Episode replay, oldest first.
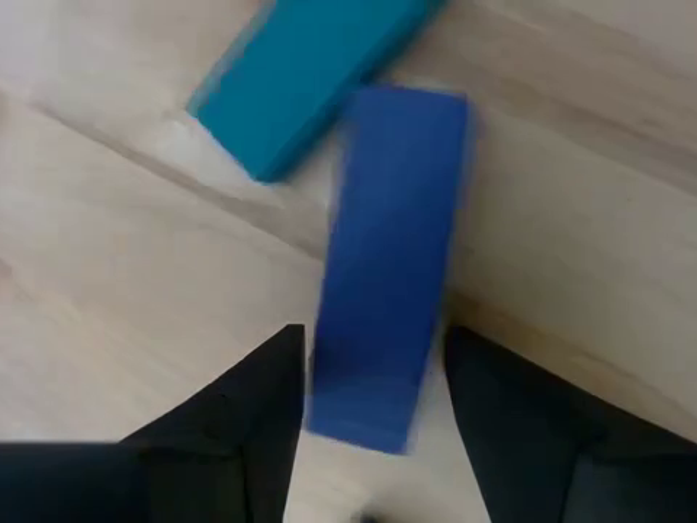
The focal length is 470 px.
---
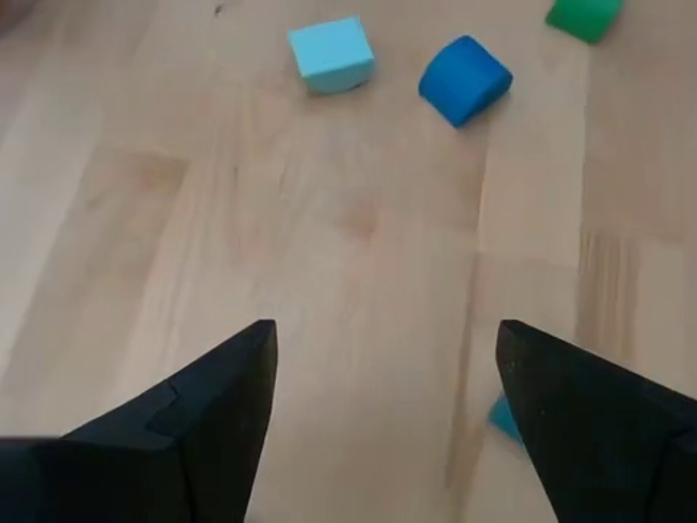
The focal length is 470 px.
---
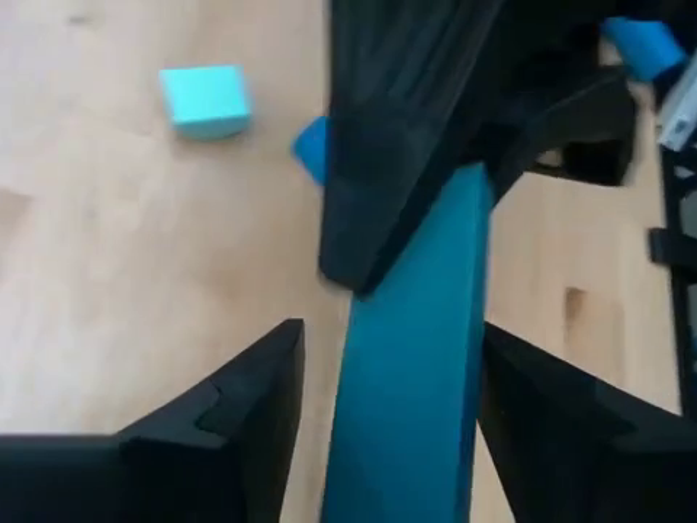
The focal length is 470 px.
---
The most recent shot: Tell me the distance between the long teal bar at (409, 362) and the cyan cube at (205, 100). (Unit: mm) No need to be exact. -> 180 millimeters
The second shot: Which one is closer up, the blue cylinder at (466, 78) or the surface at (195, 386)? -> the surface at (195, 386)
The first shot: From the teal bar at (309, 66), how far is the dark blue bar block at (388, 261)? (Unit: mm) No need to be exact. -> 41 millimeters
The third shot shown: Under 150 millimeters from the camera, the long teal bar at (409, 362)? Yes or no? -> yes
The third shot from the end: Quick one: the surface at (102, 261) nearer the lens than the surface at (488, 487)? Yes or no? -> no
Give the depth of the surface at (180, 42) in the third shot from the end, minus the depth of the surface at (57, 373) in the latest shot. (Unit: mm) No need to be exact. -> -68 millimeters
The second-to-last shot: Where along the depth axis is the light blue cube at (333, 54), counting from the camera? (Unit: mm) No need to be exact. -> 226 millimeters
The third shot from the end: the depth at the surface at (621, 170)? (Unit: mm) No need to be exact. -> 91 millimeters
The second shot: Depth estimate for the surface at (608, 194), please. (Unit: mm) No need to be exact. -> 222 millimeters
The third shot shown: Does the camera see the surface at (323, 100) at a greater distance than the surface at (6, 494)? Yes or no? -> yes
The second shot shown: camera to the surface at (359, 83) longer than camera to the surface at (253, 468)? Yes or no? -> yes
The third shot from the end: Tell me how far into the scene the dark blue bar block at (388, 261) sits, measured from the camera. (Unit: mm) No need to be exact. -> 88 millimeters
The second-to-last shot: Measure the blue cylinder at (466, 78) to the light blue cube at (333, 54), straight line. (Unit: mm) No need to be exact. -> 64 millimeters
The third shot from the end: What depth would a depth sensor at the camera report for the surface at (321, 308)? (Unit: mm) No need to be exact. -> 92 millimeters
